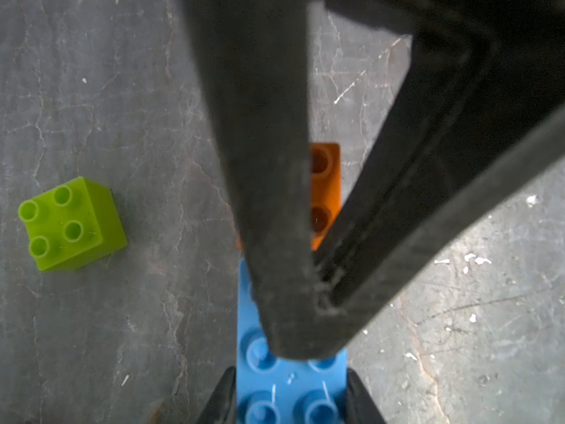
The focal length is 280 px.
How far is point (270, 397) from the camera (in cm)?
7.7
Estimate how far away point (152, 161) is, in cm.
14.9
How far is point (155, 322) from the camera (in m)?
0.141
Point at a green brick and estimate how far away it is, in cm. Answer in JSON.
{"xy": [70, 217], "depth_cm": 12.7}
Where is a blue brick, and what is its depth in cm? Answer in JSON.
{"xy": [290, 394], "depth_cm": 7.8}
